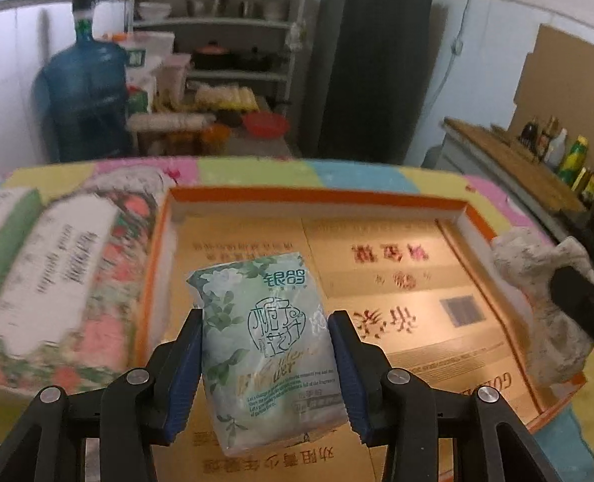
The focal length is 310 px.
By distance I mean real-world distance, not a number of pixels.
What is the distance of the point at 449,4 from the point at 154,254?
221.9 cm

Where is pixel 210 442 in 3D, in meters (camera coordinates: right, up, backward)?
(-0.040, -0.098, -0.123)

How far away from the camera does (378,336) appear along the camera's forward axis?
0.616ft

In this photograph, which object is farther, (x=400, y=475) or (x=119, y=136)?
(x=119, y=136)

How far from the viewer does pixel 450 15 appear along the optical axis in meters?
1.400

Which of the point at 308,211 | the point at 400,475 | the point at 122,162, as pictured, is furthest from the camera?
the point at 122,162

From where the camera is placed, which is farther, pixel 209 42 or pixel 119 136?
pixel 209 42

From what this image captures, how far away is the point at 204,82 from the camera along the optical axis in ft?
5.336

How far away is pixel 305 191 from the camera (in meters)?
0.251

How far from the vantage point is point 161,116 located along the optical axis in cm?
83.3

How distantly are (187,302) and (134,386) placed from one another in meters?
0.123

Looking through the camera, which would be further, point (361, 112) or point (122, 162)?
point (361, 112)

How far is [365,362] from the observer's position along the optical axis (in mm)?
82

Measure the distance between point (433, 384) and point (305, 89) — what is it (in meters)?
2.143

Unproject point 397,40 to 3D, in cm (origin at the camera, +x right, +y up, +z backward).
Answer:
(62.1, 118.1, -148.9)

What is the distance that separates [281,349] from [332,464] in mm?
86

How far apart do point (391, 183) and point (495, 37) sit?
1.623 m

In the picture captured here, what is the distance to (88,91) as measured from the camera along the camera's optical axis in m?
0.640

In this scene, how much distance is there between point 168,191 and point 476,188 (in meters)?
0.426

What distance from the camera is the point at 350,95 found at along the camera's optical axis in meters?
1.693

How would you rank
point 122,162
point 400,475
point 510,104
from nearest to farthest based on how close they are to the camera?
point 400,475 < point 122,162 < point 510,104

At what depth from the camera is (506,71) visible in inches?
45.49

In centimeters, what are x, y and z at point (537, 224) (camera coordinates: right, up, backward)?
(69.0, 4.3, -68.5)
